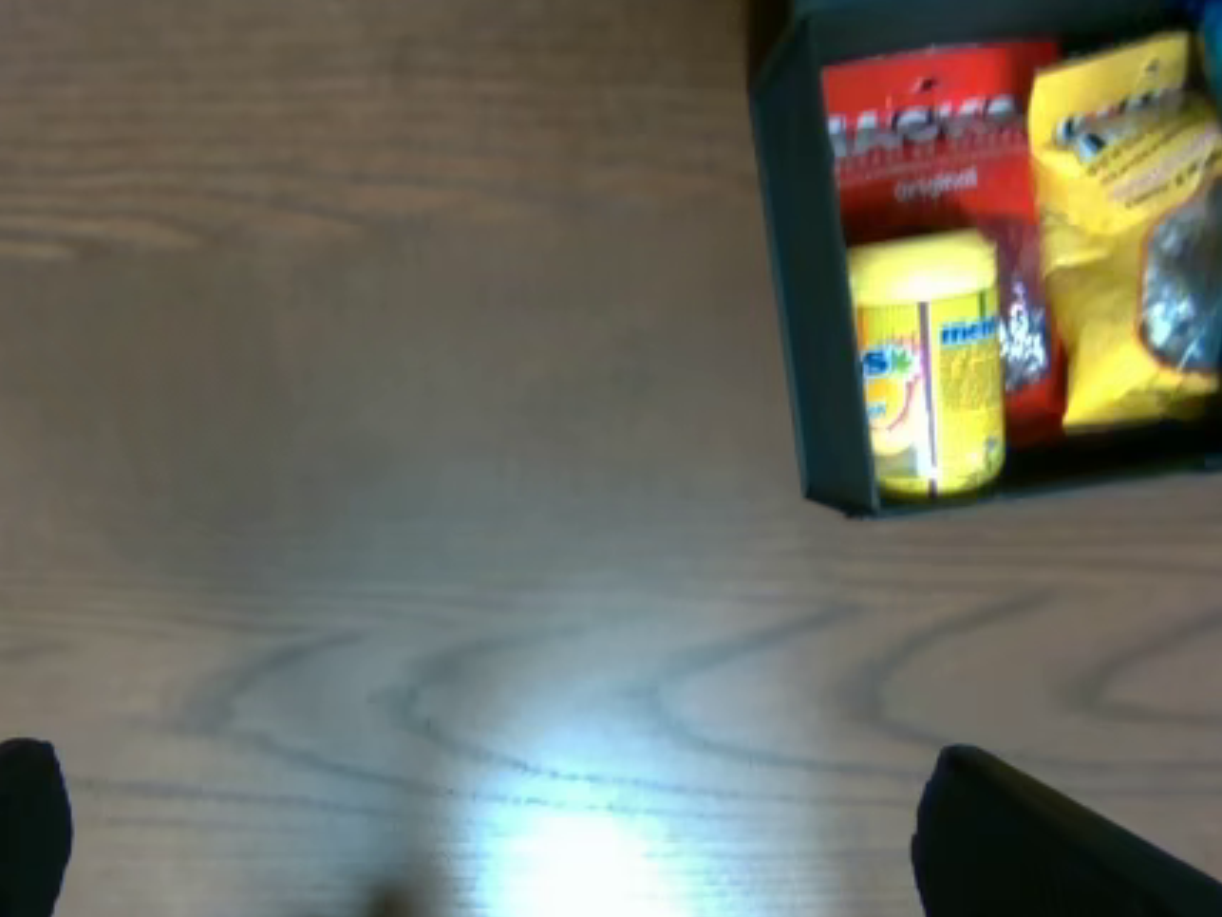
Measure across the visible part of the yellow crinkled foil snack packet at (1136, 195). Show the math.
Real span ≈ 14.1 cm
Edge pixels: (1121, 49), (1159, 418)
Apparent span = √((1159 − 1121)² + (418 − 49)²) = 371 px
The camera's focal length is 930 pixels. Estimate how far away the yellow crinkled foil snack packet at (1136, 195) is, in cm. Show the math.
Depth = focal length × real span / apparent span = 930 × 14.1 / 371 = 35.3 cm
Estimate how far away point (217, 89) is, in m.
0.41
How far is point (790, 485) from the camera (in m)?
0.41
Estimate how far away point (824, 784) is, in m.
0.41
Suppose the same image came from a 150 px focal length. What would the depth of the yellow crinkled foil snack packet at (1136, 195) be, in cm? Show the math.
Depth = focal length × real span / apparent span = 150 × 14.1 / 371 = 5.7 cm
